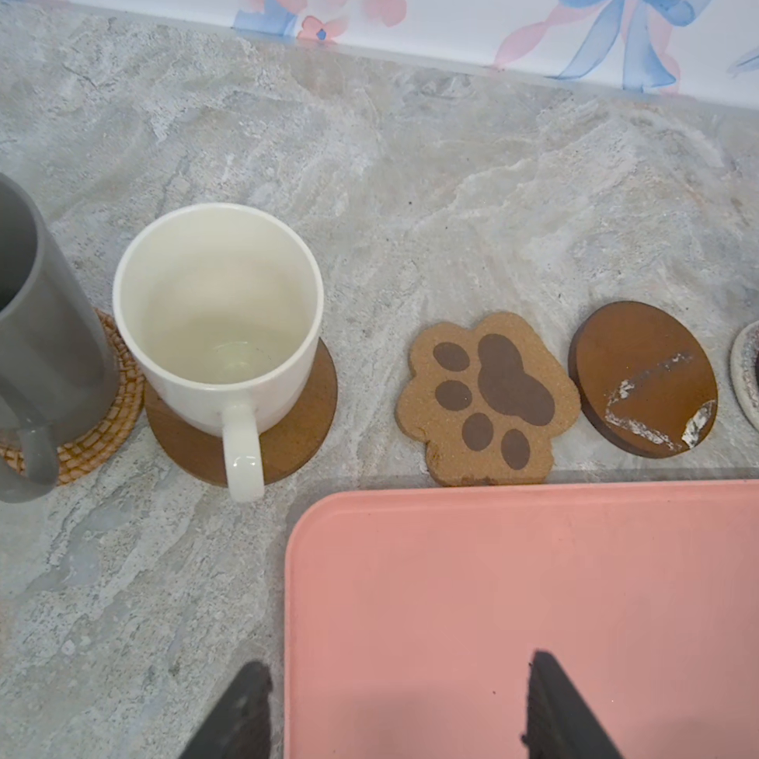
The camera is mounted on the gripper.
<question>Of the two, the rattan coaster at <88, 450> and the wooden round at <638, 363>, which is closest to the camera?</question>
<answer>The closer one is the rattan coaster.</answer>
